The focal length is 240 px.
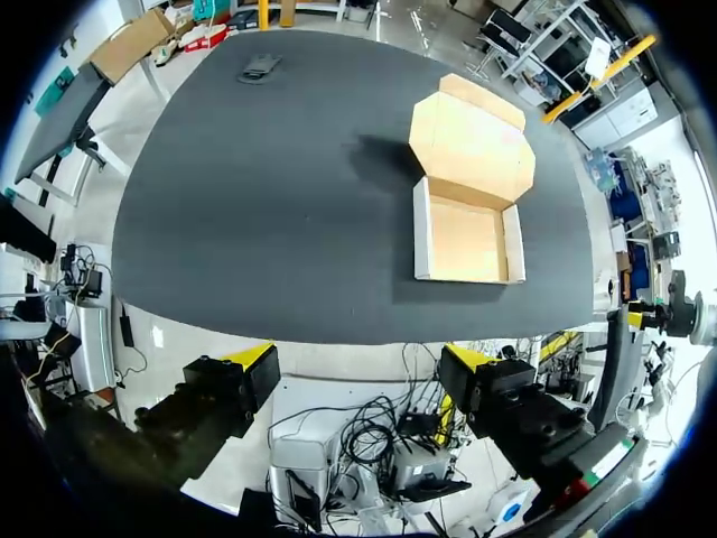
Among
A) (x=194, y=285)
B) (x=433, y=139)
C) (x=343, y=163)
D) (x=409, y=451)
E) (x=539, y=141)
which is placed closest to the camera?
(x=194, y=285)

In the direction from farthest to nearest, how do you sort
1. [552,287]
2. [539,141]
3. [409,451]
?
[409,451]
[539,141]
[552,287]

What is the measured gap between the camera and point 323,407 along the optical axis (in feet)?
2.816

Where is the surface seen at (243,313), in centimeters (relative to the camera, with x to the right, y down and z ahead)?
(-14.8, 6.4, 27.0)

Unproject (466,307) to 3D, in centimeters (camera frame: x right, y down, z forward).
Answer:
(16.5, 6.9, 33.8)

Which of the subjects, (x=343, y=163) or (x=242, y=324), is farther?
(x=343, y=163)

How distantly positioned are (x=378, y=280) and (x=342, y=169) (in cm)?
16.8

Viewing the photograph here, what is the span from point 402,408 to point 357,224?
963mm

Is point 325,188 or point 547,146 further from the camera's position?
point 547,146

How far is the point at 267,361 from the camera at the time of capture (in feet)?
0.302

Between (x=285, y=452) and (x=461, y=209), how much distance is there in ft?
3.350

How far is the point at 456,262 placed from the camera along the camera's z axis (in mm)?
341

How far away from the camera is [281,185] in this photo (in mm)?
305

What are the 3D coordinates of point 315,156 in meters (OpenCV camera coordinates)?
(-0.067, -0.159, 0.323)

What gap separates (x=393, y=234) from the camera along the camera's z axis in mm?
329

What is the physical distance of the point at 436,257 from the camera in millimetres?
334

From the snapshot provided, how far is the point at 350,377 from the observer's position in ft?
3.185

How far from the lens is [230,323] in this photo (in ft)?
0.865

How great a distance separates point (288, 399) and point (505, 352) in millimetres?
1258

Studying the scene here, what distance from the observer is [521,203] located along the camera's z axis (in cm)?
40.8

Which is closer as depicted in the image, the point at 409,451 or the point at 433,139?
the point at 433,139

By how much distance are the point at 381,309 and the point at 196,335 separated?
1.008m

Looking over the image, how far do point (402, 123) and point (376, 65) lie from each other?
0.639 ft
